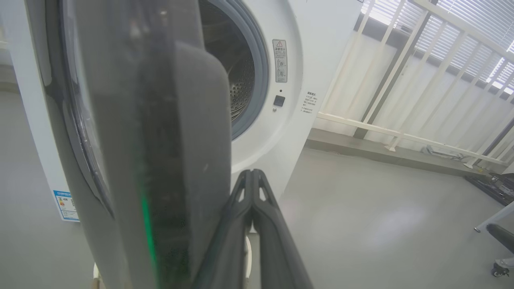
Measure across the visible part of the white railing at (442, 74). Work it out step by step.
Physical size ~ 78.1 cm
Opposite edges: (413, 140), (466, 22)
Size in pixels = sqrt((466 - 413)**2 + (140 - 22)**2) = 129 px
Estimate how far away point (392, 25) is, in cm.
106.3
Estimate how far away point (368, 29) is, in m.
1.112
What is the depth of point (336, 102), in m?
1.376
